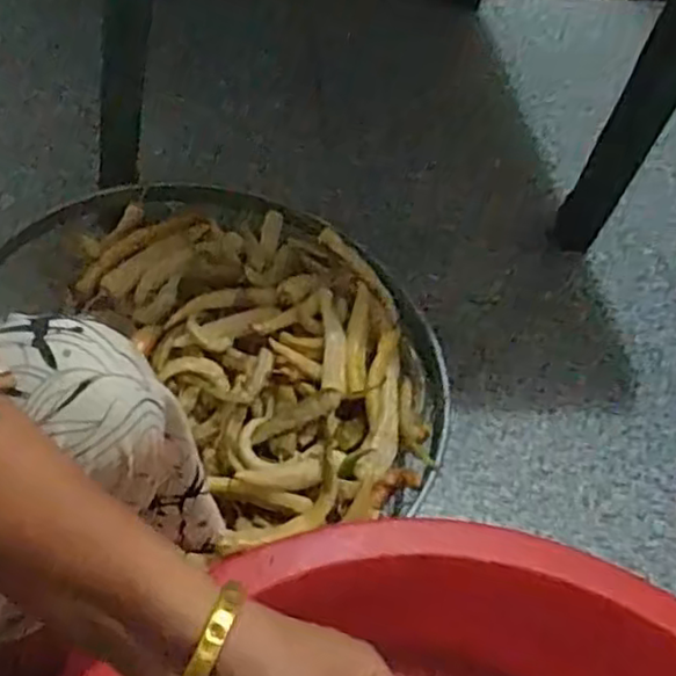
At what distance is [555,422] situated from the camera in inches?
38.23

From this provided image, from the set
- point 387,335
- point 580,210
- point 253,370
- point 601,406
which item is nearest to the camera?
point 253,370

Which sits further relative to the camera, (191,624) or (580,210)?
(580,210)

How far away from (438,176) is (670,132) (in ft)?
1.568

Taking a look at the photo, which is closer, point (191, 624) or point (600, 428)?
point (191, 624)

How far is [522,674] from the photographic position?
72.8 cm

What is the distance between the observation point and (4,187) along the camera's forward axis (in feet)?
3.387

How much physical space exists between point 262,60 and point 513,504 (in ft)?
2.826

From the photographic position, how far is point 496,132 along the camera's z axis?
4.260 ft

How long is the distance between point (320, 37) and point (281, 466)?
3.068 feet

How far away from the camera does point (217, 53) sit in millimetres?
1326

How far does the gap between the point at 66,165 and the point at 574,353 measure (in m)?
0.711

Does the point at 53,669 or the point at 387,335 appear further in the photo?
the point at 387,335

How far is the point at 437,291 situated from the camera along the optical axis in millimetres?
1066

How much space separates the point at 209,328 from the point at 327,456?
7.06 inches

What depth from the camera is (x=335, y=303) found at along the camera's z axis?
2.942 ft

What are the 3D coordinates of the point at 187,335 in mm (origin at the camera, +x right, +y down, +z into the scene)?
(-159, -3, 807)

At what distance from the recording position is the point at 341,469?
779 millimetres

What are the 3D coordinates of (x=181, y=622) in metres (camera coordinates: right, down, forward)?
(-0.060, 0.106, 0.292)

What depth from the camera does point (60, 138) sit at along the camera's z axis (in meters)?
1.082

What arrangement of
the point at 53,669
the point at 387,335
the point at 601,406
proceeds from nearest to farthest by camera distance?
the point at 53,669
the point at 387,335
the point at 601,406

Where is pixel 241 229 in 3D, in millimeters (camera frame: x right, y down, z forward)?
(-119, -130, 934)

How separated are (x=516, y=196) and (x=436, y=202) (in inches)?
4.89
